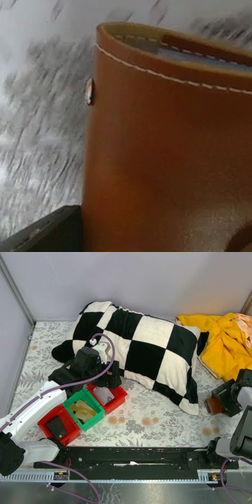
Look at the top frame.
Operator: How far into the scene is the card holder seen at (217, 205), counting from the camera? In cm, please. Return JSON.
Robot: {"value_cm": 11}
Operator: Which is at a greater distance from the camera, the surface at (250, 239) or the surface at (83, 27)? Return JSON.
Robot: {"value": "surface at (83, 27)"}
Operator: Tell me which of the surface at (183, 156) and the surface at (86, 14) sits nearer to the lens. Return JSON.
Robot: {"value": "surface at (183, 156)"}
